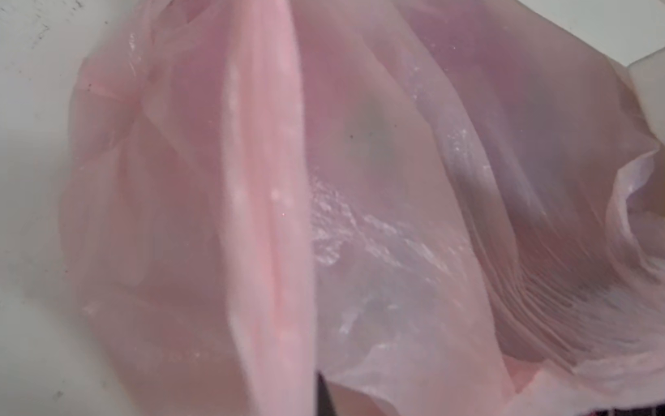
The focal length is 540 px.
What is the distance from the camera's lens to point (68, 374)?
7.59 inches

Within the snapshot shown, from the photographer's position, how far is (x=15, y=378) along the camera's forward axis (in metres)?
0.183

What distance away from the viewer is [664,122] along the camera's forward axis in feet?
0.610

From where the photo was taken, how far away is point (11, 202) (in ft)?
0.642

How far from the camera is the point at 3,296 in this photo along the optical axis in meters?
0.187

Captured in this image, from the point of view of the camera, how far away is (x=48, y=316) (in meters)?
0.193

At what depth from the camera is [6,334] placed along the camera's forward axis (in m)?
0.185
